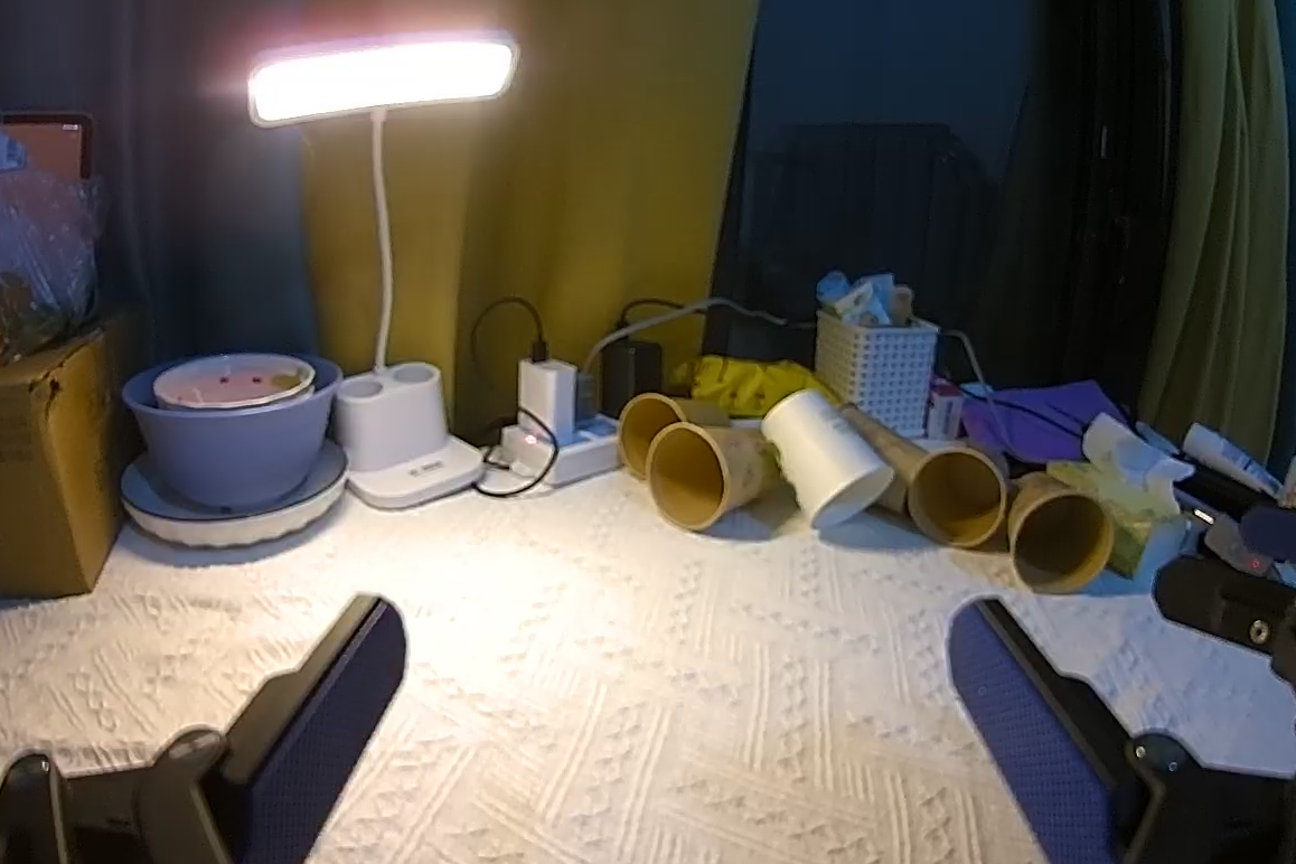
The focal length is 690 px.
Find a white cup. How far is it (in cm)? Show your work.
Pixel: (834, 467)
Endpoints: (785, 398), (860, 511)
Size in the image = sqrt((860 - 785)^2 + (511 - 398)^2) = 136 px
Real size: about 9.5 cm
Depth = focal length * real size / size in the image = 690 * 9.5 / 136 = 48.2 cm
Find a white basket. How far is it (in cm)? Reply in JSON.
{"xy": [877, 372], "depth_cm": 63.5}
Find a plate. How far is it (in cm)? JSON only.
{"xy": [218, 382], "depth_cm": 43.3}
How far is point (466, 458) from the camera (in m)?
0.516
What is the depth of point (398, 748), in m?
0.251
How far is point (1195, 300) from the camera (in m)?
0.935
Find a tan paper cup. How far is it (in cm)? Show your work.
Pixel: (691, 467)
Endpoints: (652, 498), (758, 432)
Size in the image = sqrt((758 - 652)^2 + (498 - 432)^2) = 125 px
Real size: about 8.9 cm
Depth = focal length * real size / size in the image = 690 * 8.9 / 125 = 49.1 cm
